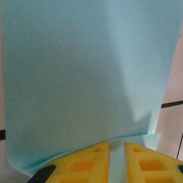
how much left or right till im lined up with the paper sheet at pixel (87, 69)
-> 1.3 cm to the left.
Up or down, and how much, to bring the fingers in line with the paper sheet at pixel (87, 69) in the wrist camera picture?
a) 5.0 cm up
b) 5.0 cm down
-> a
